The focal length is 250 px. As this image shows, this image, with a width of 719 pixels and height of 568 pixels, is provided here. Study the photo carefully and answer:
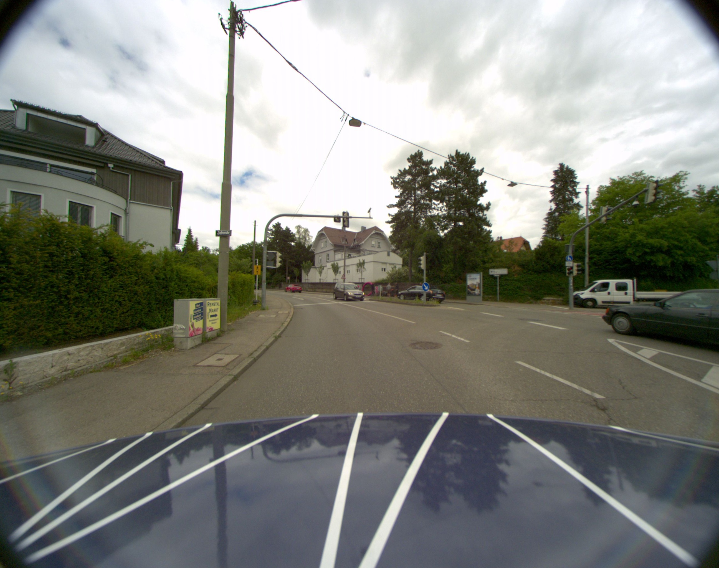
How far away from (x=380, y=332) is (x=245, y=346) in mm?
4142

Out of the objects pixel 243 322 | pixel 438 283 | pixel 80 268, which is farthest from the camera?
pixel 438 283

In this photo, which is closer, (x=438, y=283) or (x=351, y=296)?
(x=351, y=296)

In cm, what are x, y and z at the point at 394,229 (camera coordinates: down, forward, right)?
(-724, 3175, 421)

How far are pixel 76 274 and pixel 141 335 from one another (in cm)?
204

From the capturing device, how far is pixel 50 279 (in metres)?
4.20

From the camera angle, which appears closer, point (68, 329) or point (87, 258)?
point (68, 329)

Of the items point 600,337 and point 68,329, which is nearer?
point 68,329

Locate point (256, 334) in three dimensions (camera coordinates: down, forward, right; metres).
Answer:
(1.55, 8.27, -3.43)

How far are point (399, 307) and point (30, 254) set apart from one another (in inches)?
569

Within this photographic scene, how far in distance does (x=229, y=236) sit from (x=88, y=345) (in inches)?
156

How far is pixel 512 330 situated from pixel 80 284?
441 inches

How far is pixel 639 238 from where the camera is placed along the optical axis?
18187mm

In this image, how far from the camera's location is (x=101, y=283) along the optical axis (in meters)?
5.16

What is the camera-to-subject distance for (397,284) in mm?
30639

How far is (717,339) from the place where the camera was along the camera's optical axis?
5.17 meters

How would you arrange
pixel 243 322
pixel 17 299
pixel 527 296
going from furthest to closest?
1. pixel 527 296
2. pixel 243 322
3. pixel 17 299

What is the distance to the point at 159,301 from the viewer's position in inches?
264

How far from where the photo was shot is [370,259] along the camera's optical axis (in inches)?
1688

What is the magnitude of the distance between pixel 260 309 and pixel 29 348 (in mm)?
11006

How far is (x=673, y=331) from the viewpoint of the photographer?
6015 mm

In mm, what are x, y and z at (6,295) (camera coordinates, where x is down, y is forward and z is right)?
(120, 3648, -5125)

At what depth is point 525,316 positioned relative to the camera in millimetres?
12261
